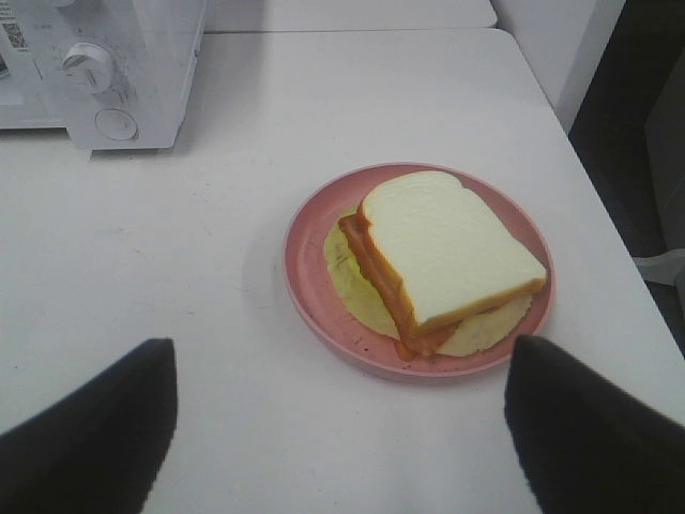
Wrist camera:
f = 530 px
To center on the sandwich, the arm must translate right.
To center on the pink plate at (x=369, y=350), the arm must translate right.
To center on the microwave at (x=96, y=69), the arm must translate left.
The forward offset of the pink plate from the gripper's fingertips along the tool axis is 232mm.
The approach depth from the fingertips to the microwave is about 351mm.
